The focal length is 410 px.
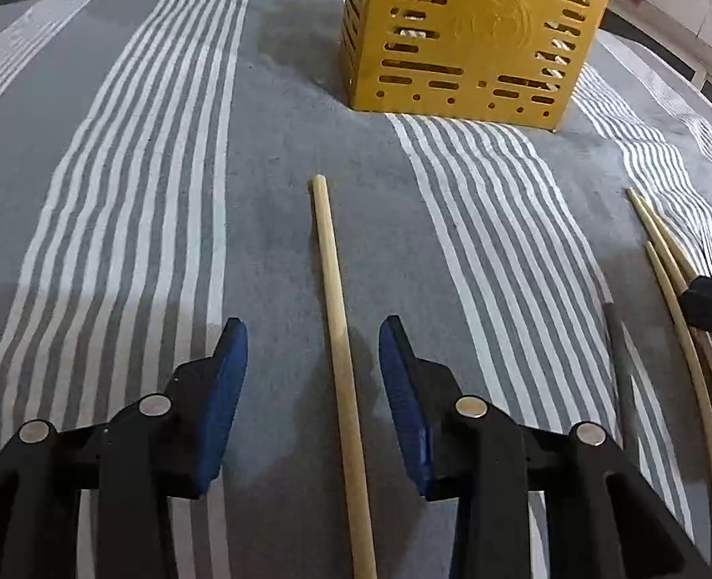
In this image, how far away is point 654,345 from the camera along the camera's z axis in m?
0.16

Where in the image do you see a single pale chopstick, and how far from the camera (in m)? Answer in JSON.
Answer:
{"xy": [343, 391], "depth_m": 0.132}

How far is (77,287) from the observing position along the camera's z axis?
0.431 feet

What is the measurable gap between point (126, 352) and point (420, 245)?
123 millimetres

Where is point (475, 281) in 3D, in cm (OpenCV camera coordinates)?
(5.0, -0.2, 16.8)

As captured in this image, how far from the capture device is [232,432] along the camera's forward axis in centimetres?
11.9

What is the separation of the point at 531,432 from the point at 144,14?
394mm

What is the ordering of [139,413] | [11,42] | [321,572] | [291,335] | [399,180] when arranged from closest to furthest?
[139,413]
[321,572]
[291,335]
[399,180]
[11,42]

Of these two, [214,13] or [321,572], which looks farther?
[214,13]

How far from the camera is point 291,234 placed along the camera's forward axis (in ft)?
0.54

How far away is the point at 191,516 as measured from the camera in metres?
0.10

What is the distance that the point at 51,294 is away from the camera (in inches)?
5.01

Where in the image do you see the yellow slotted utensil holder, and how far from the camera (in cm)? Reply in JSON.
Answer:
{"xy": [472, 17], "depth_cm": 18.2}

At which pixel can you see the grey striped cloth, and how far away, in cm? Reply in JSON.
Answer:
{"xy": [45, 217], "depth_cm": 14.4}

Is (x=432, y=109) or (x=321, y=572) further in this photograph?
(x=432, y=109)

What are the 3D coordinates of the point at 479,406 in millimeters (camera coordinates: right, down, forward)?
(26, 25, 81)

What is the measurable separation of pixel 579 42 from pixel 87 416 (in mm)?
313

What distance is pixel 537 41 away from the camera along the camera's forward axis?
0.644 feet

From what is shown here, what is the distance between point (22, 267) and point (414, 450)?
0.16 meters

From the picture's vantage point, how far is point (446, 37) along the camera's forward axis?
0.19 meters
